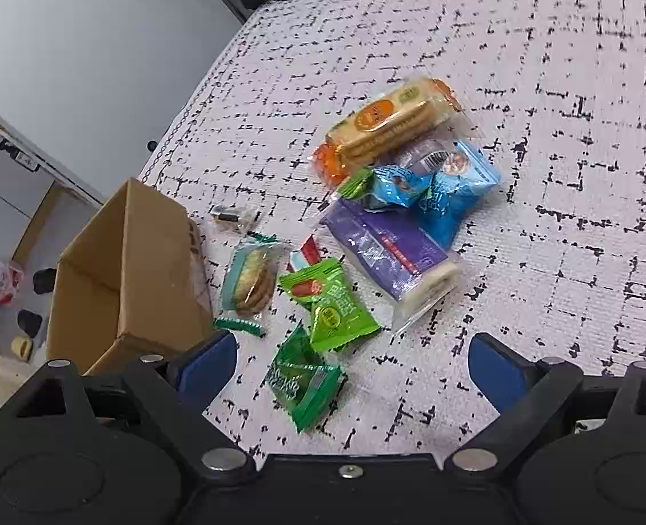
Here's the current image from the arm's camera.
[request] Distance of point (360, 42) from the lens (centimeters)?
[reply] Its depth is about 41.7 cm.
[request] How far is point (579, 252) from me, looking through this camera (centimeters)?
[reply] 20.7 cm from the camera.
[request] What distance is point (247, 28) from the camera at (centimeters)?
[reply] About 59.5 cm.
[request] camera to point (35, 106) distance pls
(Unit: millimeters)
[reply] It's roughly 1075 mm from the lens.
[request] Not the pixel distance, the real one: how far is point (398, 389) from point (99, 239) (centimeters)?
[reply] My estimate is 34.9 cm.
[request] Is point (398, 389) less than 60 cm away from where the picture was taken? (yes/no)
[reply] yes
